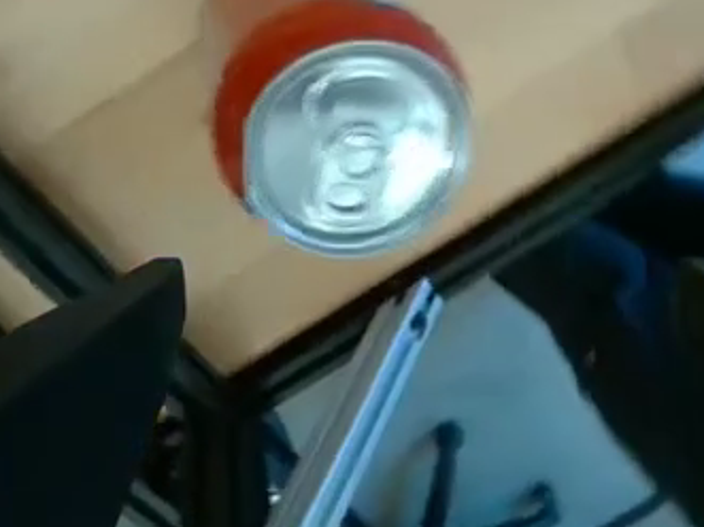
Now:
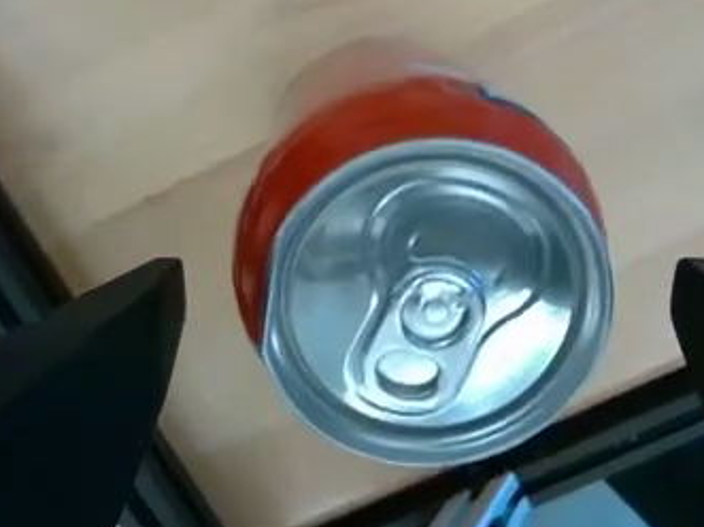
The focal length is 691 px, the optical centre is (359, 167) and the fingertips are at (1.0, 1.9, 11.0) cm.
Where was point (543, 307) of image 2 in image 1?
[426, 144]
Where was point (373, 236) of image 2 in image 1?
[307, 114]
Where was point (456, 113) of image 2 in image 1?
[354, 21]
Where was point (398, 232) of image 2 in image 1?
[324, 108]
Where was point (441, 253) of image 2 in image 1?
[356, 118]
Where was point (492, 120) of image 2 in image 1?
[381, 22]
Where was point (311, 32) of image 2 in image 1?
out of view
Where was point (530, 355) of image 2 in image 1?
[421, 177]
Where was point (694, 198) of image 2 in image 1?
[539, 44]
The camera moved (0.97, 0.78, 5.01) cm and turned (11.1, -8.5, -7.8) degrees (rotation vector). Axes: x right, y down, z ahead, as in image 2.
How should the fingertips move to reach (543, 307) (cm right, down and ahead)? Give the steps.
In image 1: (426, 144)
Lens distortion: small, but there's too little parallax to triangulate reliably
Estimated depth ~ 10.7 cm
Right of the camera = (x - centre x) * depth / focal length = (543 - 359) * 10.7 / 691 = 2.8 cm
Down from the camera = (y - centre y) * depth / focal length = (307 - 167) * 10.7 / 691 = 2.2 cm
Offset = (right, down, depth) - fingertips = (2.8, 2.2, 10.7) - (1.0, 1.9, 11.0) = (1.8, 0.3, -0.3) cm
Between the fingers? yes
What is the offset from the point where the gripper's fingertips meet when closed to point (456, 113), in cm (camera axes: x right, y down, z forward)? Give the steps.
In image 1: (354, 21)
Lens distortion: small
Corrected for the turn = (354, 21) rotated by (-11.1, 8.5, 7.8) degrees = (467, 164)
Parallax in y = 164 - 113 = 51 px
Pixels from centre = 164 - 167 = -3 px
Depth = (focal length * move down - pixels from centre * move ahead) / parallax = (691 * 0.78 - (-3) * 5.01) / 51 = (538.98 - (-15.03)) / 51 = 554.01 / 51 = 10.9 cm
Right of the camera = (x - centre x) * depth / focal length = (456 - 359) * 10.9 / 691 = 1.5 cm
Down from the camera = (y - centre y) * depth / focal length = (113 - 167) * 10.9 / 691 = -0.9 cm
Offset = (right, down, depth) - fingertips = (1.5, -0.9, 10.9) - (1.0, 1.9, 11.0) = (0.5, -2.8, -0.1) cm
Between the fingers? no
